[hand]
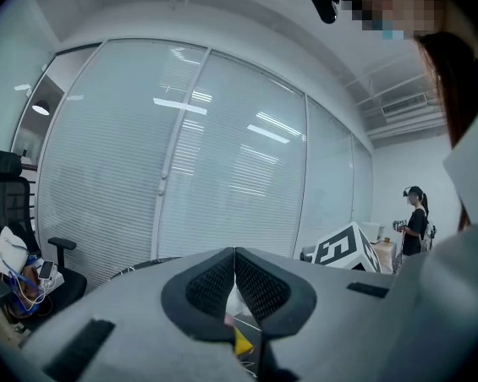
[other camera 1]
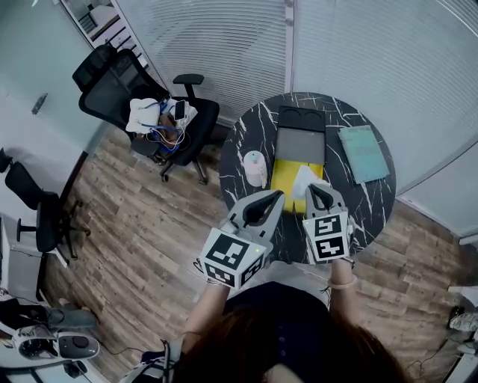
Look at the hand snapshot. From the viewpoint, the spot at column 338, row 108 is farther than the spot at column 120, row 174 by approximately 77.3 cm.
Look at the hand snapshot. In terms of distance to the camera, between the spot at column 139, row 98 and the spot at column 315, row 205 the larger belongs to the spot at column 315, row 205.
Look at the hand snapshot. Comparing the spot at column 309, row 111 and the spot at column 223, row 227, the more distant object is the spot at column 309, row 111.
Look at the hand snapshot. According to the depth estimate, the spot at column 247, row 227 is 87.1 cm from the camera.
